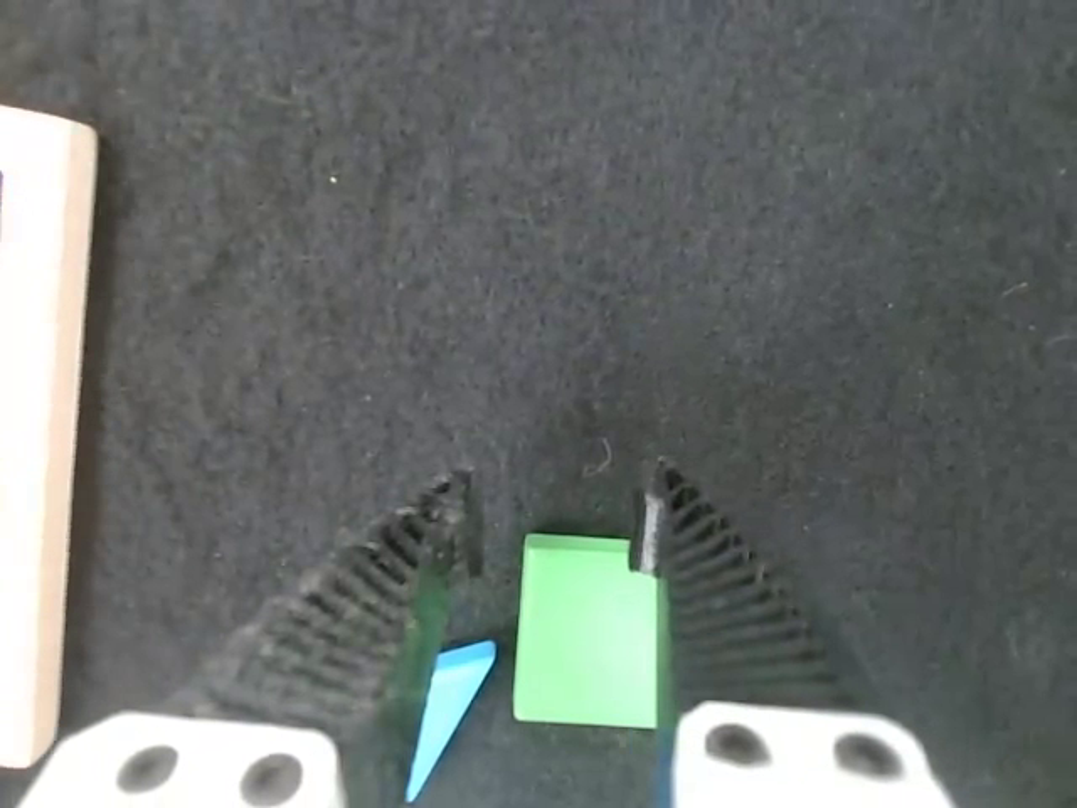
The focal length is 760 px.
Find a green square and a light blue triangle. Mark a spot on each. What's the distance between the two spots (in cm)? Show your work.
Green square: pixel (589, 633), depth ≈ 13.9 cm
Light blue triangle: pixel (450, 691), depth ≈ 13.9 cm
Gap across the image ≈ 2.7 cm
Depth gap = 13.9 − 13.9 = 0.0 cm
Straight-line distance = √(gap across the image² + depth gap²) = √(2.7² + 0.0²) = 2.7 cm
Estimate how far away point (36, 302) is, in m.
0.13
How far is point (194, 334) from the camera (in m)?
0.14
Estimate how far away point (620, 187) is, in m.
0.14
